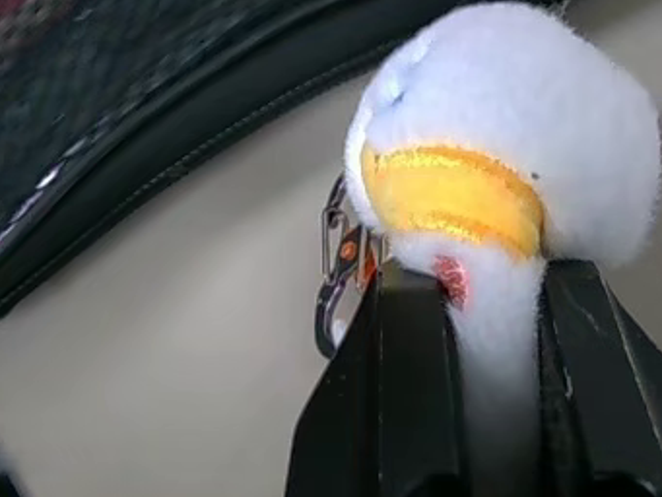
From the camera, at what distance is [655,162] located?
82mm

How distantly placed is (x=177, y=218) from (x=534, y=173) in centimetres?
8.0

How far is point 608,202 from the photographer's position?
7.9cm

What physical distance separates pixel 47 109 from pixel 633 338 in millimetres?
110

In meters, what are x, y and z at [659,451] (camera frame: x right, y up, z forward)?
(0.027, -0.016, 0.061)

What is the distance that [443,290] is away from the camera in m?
0.075

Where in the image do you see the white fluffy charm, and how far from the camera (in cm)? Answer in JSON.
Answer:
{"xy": [505, 144], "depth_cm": 7.6}

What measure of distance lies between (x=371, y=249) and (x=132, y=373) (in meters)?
0.061

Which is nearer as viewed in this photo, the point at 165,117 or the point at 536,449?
the point at 536,449

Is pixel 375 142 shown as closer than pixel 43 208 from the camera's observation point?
Yes

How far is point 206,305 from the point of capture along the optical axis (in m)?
0.135

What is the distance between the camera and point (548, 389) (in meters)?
0.069

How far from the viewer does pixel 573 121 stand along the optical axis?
0.254 ft

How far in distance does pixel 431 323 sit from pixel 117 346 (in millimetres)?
85

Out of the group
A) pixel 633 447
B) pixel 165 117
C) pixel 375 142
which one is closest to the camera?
pixel 633 447

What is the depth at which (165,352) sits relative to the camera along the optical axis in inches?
5.40

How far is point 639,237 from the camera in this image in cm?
8.3

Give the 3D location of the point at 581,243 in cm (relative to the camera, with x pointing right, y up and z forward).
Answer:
(2.7, 0.1, 8.0)
